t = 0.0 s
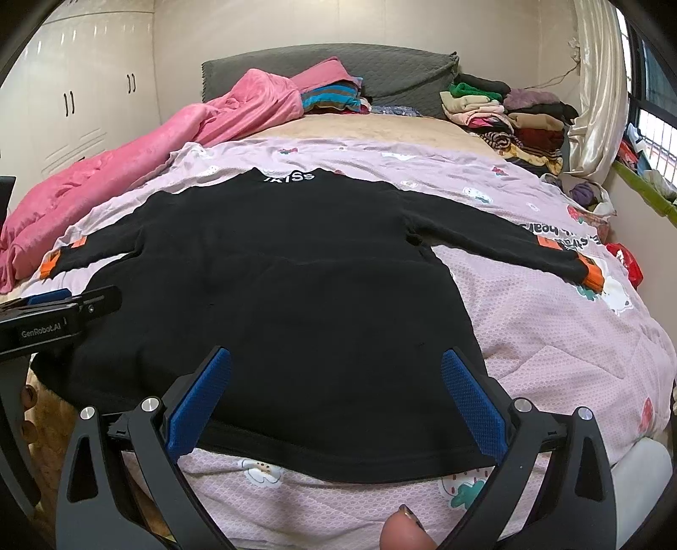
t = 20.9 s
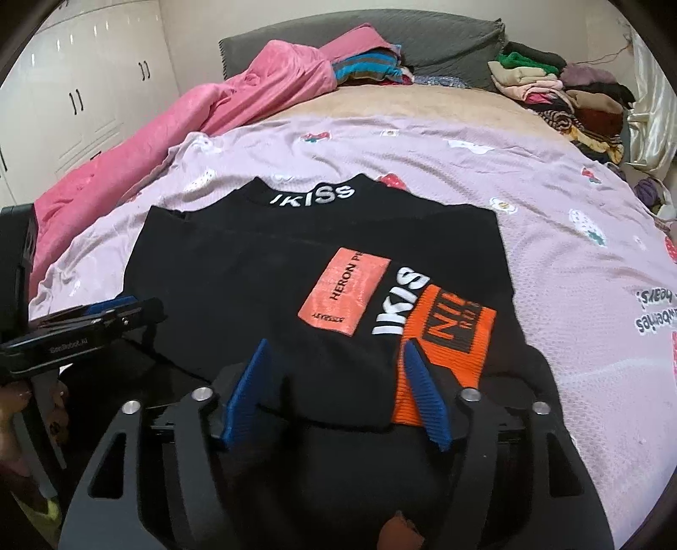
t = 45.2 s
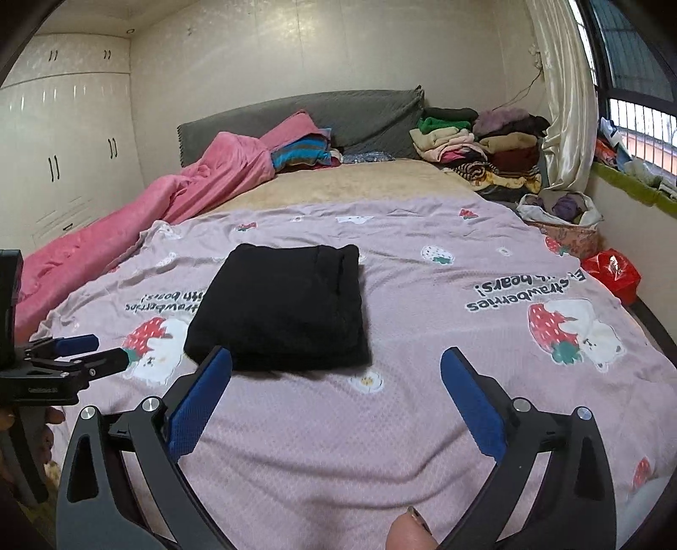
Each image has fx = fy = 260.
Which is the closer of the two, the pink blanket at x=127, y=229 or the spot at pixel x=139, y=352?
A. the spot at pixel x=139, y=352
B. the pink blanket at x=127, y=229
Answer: A
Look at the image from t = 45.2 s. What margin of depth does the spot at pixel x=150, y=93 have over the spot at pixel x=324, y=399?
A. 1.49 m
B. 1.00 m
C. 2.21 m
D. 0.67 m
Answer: A
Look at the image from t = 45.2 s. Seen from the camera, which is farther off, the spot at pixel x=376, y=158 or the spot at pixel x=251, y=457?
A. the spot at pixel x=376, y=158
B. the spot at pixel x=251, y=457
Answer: A
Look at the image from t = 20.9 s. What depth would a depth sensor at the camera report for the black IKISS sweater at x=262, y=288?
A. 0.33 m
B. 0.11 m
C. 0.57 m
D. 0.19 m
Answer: D
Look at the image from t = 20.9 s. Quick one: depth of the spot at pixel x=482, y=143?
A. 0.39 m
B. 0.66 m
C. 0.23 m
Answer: A
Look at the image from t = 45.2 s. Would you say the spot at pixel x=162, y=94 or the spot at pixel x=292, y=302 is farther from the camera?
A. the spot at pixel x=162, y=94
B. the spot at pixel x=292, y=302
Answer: A
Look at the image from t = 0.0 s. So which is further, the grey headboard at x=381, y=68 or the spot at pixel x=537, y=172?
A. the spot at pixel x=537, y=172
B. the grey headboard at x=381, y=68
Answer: B
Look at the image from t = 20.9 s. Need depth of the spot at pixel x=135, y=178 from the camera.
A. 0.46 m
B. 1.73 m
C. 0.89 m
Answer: A
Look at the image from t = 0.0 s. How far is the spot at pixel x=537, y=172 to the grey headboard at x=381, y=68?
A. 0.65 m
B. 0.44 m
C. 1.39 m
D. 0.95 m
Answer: C
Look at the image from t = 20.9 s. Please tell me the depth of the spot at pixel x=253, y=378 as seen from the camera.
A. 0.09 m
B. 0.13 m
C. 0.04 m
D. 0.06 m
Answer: A
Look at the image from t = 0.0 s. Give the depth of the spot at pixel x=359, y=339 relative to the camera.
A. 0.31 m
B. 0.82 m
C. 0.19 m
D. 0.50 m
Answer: C
